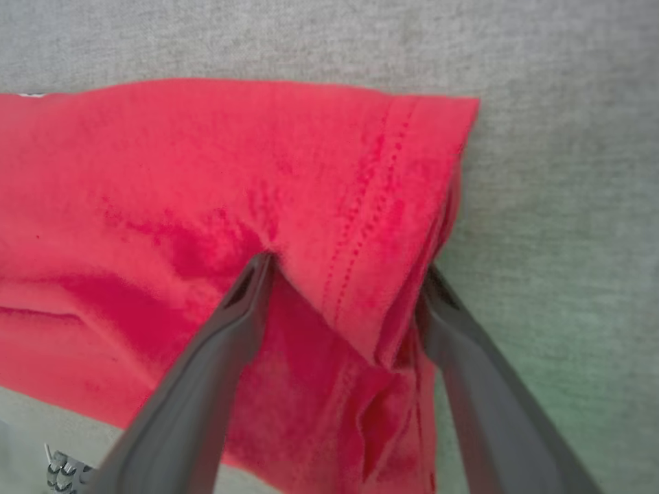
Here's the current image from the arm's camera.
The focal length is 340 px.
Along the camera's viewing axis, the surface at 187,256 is 12 cm out.
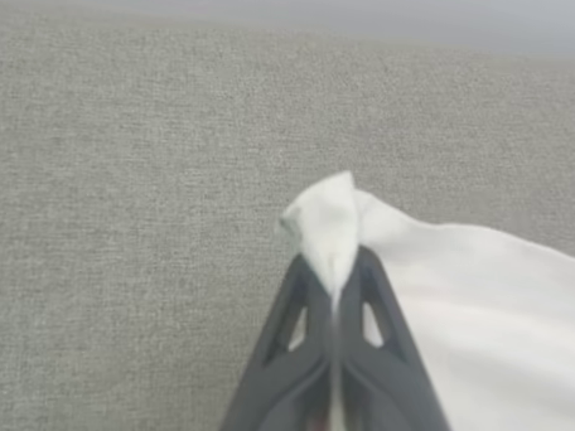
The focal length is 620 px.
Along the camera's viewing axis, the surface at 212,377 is 24 cm out.
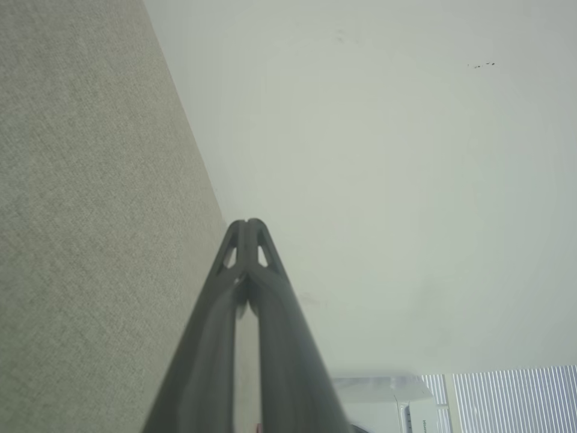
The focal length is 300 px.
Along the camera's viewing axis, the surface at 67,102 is 18 cm out.
